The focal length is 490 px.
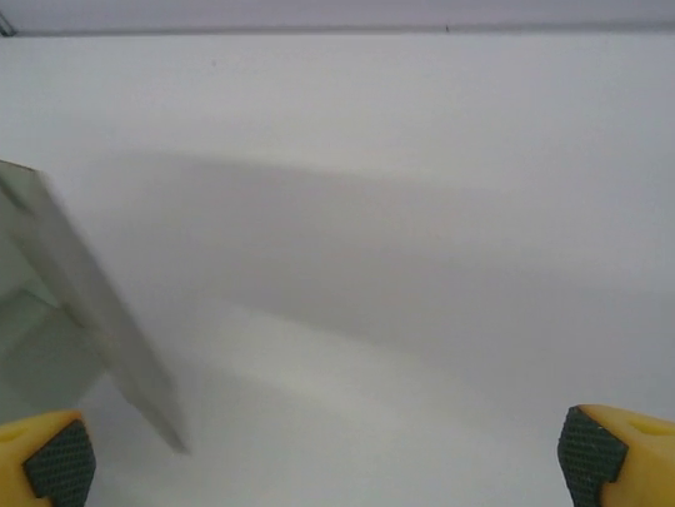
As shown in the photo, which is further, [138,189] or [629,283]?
[138,189]

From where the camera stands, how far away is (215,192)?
15.92 inches

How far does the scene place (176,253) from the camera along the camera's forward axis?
1.235ft

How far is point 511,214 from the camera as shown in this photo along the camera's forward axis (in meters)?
0.325

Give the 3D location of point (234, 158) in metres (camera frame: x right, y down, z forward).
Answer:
(-0.090, -0.083, 0.423)

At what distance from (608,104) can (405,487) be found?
0.301 metres

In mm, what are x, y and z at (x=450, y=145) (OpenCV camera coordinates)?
(86, -82, 372)

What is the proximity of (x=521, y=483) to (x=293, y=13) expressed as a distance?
48.5 cm

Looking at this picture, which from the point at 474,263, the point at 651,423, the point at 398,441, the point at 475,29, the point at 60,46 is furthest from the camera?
the point at 60,46

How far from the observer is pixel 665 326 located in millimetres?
264

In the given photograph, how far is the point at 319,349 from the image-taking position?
11.95 inches

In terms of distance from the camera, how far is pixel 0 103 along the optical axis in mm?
589

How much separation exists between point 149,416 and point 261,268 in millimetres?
121

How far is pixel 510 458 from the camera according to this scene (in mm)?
246

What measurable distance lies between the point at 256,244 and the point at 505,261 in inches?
6.86

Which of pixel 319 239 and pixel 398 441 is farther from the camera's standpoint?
pixel 319 239

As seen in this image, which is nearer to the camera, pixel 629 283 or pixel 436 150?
pixel 629 283

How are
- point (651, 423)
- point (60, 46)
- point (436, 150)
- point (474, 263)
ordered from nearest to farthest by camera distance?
point (651, 423)
point (474, 263)
point (436, 150)
point (60, 46)

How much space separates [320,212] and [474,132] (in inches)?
5.23

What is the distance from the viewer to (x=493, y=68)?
0.408 metres

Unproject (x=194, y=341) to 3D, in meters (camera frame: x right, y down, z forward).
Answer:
(-0.097, 0.059, 0.328)

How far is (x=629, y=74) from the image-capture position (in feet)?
1.214

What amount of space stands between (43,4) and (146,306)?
0.554 meters
